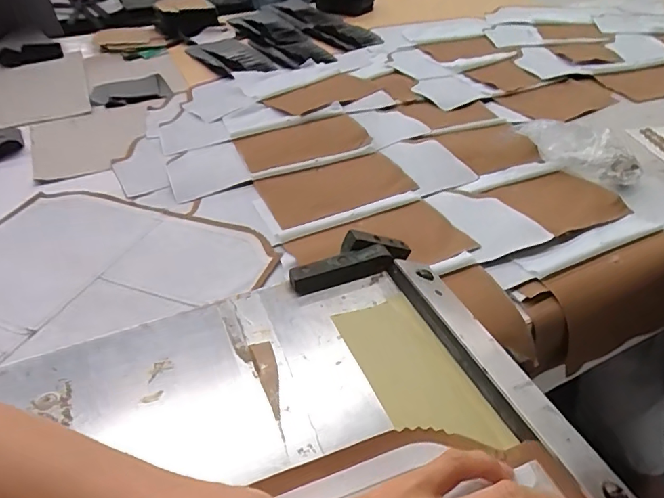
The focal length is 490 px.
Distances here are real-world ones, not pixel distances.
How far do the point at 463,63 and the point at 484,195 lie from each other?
543mm

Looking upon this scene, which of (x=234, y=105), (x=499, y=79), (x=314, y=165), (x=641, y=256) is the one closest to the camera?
(x=641, y=256)

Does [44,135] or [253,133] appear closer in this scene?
[253,133]

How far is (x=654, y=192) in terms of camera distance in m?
0.67

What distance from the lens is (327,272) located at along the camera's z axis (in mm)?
374

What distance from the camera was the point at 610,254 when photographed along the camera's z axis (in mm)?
567

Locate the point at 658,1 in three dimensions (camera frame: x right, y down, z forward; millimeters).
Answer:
(1029, -780, 1538)

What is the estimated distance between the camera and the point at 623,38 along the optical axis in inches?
47.42

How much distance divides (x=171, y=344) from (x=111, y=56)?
89.6 centimetres

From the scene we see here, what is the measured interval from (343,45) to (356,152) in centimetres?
54.4

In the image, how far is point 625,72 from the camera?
3.472ft

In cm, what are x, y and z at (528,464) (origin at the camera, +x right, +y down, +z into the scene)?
(10.6, 11.7, 26.4)

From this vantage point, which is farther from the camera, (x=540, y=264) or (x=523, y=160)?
(x=523, y=160)

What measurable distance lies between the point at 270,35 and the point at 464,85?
1.868 feet

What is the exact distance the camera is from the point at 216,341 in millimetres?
632

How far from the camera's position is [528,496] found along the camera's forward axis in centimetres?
21.7

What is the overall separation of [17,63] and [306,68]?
0.72m

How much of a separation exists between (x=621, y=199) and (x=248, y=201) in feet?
1.66

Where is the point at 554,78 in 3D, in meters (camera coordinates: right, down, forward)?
(0.464, -0.355, 1.018)

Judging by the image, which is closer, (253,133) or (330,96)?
(253,133)

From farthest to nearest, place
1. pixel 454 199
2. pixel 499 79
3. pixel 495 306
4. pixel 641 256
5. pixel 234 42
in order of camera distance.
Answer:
1. pixel 234 42
2. pixel 499 79
3. pixel 454 199
4. pixel 641 256
5. pixel 495 306

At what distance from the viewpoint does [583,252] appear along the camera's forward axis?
566mm

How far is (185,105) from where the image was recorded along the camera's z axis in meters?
0.93
